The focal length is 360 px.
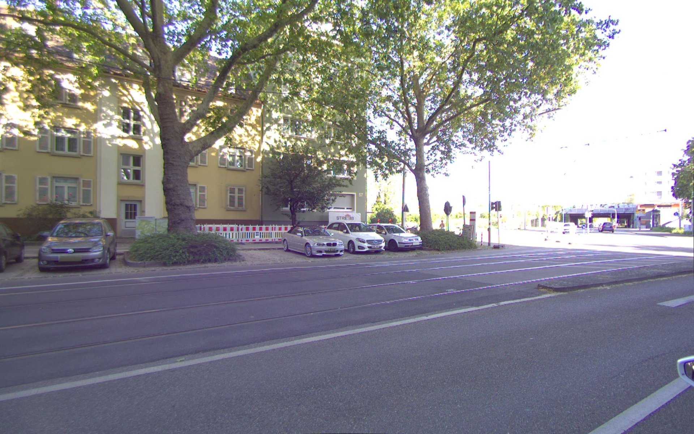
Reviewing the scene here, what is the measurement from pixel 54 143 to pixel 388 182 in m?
50.0

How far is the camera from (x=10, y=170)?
793 inches

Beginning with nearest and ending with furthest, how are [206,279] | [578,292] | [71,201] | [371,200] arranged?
[578,292], [206,279], [71,201], [371,200]

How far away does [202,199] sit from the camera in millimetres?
25663

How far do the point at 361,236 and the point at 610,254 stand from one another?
36.6 feet

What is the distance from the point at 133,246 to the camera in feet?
43.1

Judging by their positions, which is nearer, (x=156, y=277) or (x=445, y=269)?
(x=156, y=277)

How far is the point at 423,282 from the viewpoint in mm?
8123

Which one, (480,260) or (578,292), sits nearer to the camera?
(578,292)

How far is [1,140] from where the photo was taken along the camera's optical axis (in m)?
19.9

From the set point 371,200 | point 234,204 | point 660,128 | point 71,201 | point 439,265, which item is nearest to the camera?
point 439,265

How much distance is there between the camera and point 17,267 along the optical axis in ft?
36.5

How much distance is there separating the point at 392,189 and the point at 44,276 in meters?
58.2

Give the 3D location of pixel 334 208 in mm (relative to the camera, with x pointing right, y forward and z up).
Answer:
(-1340, 31187, 939)

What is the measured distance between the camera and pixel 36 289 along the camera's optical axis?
7149 mm

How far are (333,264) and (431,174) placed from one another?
55.3ft

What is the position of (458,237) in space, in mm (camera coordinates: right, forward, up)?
(6460, 21128, -996)

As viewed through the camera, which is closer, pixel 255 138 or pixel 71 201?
pixel 71 201

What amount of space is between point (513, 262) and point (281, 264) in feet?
26.1

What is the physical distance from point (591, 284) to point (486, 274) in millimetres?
2321

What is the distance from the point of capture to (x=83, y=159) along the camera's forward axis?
2193cm

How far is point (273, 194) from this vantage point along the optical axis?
25744 millimetres

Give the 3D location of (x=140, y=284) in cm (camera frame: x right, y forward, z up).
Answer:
(-458, 779, -136)
